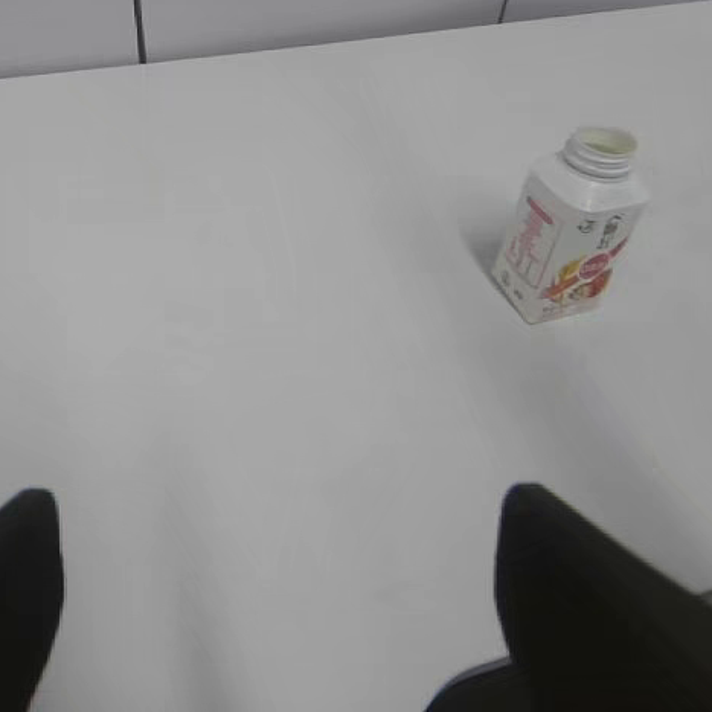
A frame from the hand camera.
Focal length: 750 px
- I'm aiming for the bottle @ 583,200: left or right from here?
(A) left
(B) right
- B
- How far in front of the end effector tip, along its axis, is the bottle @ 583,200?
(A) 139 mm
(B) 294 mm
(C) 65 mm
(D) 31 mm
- B
